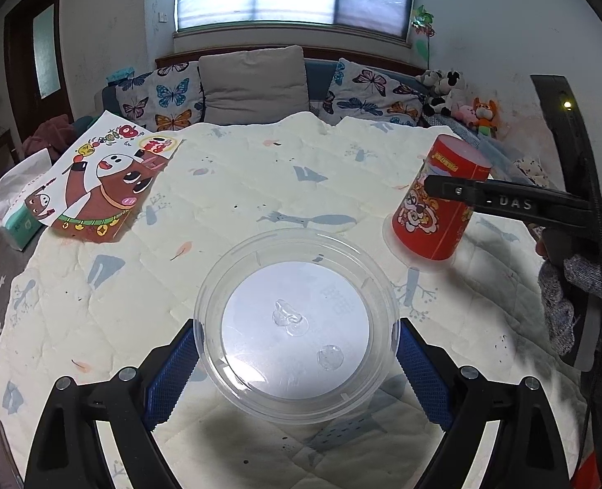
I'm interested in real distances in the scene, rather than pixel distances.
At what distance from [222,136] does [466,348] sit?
0.465m

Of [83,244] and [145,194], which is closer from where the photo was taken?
[83,244]

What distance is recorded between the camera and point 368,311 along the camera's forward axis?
11.9cm

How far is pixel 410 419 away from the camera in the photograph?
13.8 cm

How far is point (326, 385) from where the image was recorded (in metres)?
0.102

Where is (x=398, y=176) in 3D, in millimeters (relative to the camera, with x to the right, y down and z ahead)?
(148, -103, 358)

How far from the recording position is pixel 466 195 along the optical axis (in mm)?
150

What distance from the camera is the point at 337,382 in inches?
4.05

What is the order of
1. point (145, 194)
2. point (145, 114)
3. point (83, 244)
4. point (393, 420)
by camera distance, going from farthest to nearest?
1. point (145, 114)
2. point (145, 194)
3. point (83, 244)
4. point (393, 420)

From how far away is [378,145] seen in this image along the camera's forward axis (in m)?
0.426

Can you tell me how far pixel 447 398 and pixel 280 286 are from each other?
9.2cm

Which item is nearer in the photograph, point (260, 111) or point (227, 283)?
point (227, 283)

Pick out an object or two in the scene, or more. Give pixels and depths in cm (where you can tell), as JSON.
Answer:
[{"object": "cartoon-printed paper bag", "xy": [107, 178], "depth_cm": 28.2}, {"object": "clear plastic bowl", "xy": [295, 327]}, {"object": "tissue box", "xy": [11, 202]}, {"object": "cream quilted cloth", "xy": [256, 186], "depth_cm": 31.1}, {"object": "canister", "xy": [438, 202], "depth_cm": 19.4}]

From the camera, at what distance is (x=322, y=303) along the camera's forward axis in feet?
0.401

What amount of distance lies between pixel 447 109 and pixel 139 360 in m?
1.721

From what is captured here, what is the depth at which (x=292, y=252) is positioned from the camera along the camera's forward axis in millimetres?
134

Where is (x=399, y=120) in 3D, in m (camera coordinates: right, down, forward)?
(0.573, -0.723, 1.283)

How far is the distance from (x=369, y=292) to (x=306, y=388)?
0.182 feet
